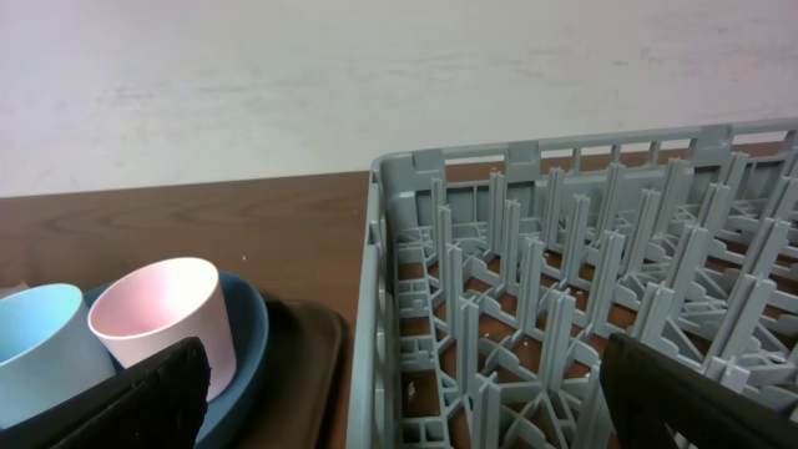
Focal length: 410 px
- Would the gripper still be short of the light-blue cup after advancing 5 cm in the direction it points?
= yes
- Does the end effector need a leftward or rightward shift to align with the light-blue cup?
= left
